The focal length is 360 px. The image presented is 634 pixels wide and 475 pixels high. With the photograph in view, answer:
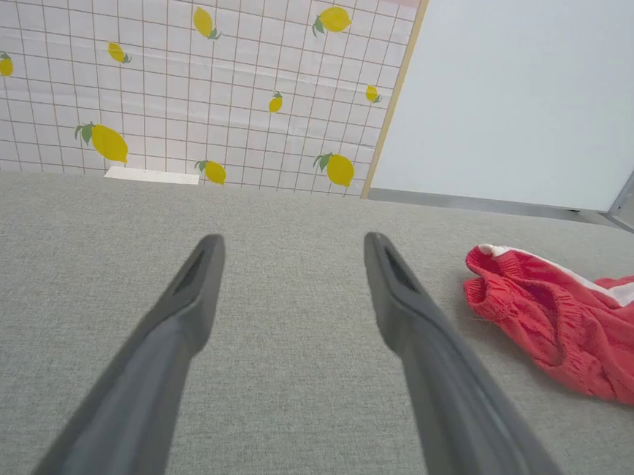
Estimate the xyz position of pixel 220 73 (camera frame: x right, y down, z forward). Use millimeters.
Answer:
(-215, -370, 758)

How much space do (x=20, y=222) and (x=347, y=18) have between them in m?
0.74

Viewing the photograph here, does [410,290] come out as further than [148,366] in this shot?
Yes

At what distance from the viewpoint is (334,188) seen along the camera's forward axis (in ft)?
3.22

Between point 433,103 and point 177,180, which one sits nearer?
point 177,180

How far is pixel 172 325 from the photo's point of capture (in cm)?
7.4

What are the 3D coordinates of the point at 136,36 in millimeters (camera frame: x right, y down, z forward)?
(-376, -421, 679)

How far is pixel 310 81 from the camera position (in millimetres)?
811

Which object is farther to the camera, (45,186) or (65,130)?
(65,130)

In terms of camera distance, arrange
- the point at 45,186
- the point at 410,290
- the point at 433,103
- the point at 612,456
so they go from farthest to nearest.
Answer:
the point at 433,103, the point at 45,186, the point at 612,456, the point at 410,290

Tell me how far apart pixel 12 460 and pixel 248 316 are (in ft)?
0.47

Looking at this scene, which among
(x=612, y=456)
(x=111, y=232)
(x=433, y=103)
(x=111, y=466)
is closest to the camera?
(x=111, y=466)

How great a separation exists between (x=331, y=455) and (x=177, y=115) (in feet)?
2.61

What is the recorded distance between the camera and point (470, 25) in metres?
0.94

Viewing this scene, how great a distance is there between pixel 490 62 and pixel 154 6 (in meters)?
0.89

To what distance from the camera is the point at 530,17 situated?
96.7 centimetres

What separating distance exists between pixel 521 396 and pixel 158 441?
25.5cm

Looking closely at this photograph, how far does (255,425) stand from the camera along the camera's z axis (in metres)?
0.19

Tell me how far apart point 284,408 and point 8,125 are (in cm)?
92.3

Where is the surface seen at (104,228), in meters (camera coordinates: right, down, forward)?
(-0.184, -0.008, 0.289)

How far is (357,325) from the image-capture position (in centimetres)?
26.2

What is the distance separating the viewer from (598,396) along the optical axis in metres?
0.26

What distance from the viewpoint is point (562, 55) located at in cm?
105.6
